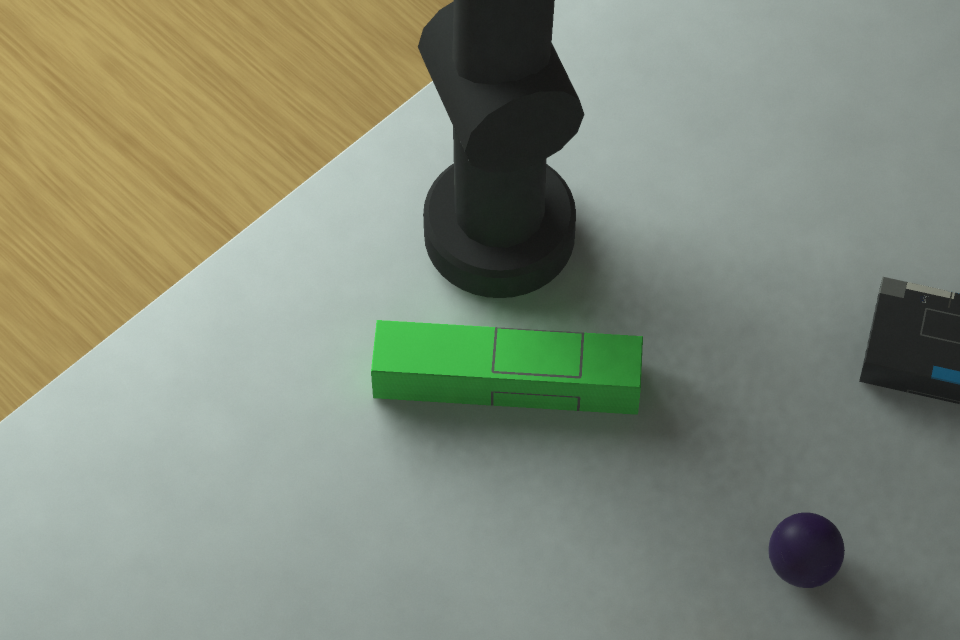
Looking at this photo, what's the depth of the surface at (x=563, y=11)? about 6.4 feet
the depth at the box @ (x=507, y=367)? about 5.7 feet
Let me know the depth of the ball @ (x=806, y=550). about 5.4 feet
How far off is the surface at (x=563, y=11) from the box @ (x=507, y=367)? about 1.1 feet
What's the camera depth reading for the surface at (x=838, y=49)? about 6.3 feet
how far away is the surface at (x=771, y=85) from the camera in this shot about 6.3 feet
